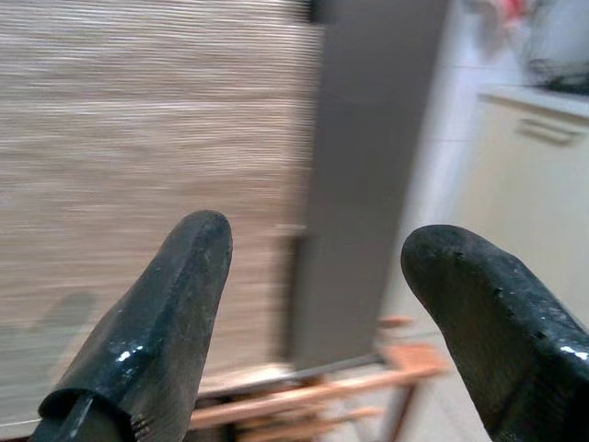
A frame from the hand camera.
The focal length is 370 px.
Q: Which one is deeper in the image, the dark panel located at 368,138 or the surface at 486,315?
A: dark panel located at 368,138
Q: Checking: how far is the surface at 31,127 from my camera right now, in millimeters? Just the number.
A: 178
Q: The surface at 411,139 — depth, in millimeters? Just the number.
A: 248
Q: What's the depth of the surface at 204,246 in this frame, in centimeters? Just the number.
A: 8.0
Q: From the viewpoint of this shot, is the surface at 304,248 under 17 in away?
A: Yes
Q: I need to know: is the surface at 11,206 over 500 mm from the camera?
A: No
